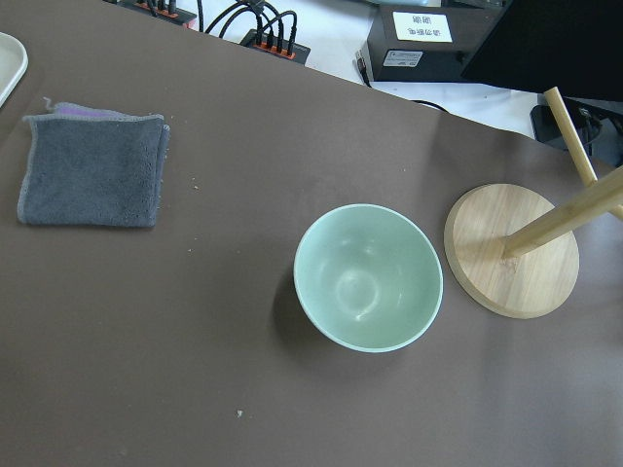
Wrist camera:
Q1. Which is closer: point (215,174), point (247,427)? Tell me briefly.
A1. Point (247,427) is nearer the lens.

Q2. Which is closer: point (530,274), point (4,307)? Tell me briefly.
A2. Point (4,307) is nearer the lens.

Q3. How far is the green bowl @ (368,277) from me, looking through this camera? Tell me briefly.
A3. Somewhere near 0.441 m.

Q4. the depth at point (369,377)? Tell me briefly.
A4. The depth is 0.420 m.

